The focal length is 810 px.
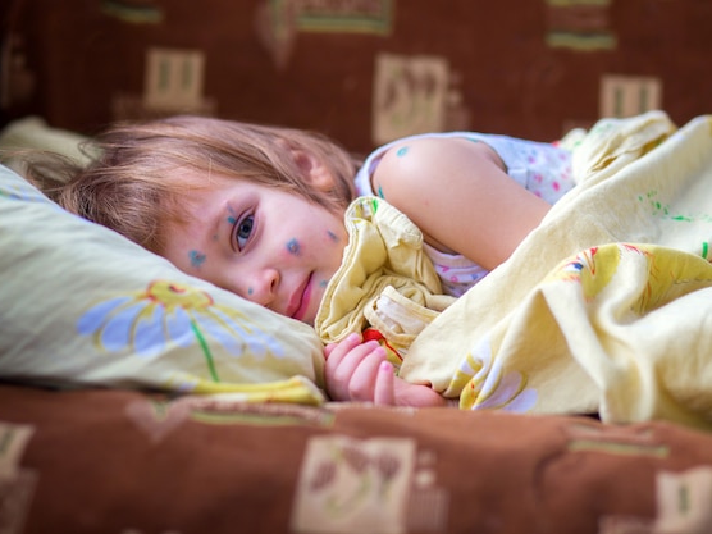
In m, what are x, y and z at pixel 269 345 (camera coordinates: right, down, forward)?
(-0.08, 0.07, 0.73)

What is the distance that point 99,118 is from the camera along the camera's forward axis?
151 cm

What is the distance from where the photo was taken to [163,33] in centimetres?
152

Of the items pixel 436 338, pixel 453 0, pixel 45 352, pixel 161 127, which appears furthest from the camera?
pixel 453 0

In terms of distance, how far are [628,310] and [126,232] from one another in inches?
21.3

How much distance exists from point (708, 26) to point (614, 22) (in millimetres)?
166

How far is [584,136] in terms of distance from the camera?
115 cm

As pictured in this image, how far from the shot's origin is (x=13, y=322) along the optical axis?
67cm

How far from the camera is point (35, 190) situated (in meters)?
0.79

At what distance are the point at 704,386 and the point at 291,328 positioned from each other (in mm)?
368

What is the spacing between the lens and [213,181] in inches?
37.4

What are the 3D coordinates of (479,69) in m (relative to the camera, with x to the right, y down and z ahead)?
(0.23, -0.37, 1.50)

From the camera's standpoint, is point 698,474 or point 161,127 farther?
point 161,127

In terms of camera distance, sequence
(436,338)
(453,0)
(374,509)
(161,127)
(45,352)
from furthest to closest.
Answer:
(453,0)
(161,127)
(436,338)
(45,352)
(374,509)

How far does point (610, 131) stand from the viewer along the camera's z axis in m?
1.07

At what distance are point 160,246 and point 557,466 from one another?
529mm

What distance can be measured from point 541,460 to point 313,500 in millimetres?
161

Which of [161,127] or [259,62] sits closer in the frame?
[161,127]

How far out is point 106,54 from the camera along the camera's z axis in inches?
59.4

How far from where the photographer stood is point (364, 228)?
932 millimetres

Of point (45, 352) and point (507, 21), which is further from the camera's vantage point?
point (507, 21)

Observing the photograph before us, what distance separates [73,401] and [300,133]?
0.66 m

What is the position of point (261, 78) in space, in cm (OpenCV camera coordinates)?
(-18, -35, 152)
